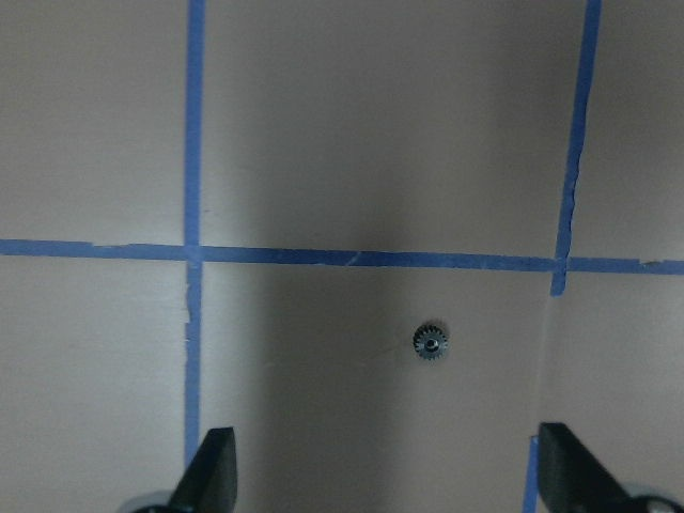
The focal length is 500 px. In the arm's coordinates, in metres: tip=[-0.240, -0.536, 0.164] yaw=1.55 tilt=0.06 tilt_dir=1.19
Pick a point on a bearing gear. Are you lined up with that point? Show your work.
Bearing gear: pixel (431, 342)
Where the gripper would land: (351, 310)
Offset right in the picture ≈ 0.053 m
Offset up in the picture ≈ -0.023 m
Picture right, in the arm's axes = (cos(yaw), sin(yaw)) = (cos(1.55), sin(1.55)) = (0.021, 1.000)
Picture up, in the arm's axes = (-sin(yaw), cos(yaw)) = (-1.000, 0.021)
Move = offset right × picture right + offset up × picture up = 0.053 × (0.021, 1.000) + (-0.023) × (-1.000, 0.021) = (0.024, 0.053) m
Goal = tip + move = (-0.240, -0.536) + (0.024, 0.053) = (-0.216, -0.483) m
Distance to move = √(0.024² + 0.053²) = 0.058 m
Lined up (within 0.02 m)? 0.058 ≥ 0.02, so no
